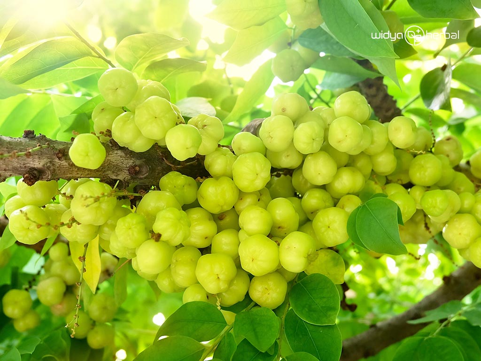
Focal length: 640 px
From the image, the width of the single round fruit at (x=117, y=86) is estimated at 19 mm.
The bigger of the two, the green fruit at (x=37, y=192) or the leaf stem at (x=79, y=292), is the leaf stem.
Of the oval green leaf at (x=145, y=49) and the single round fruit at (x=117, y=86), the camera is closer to the single round fruit.
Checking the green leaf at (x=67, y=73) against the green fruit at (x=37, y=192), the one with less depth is the green fruit.
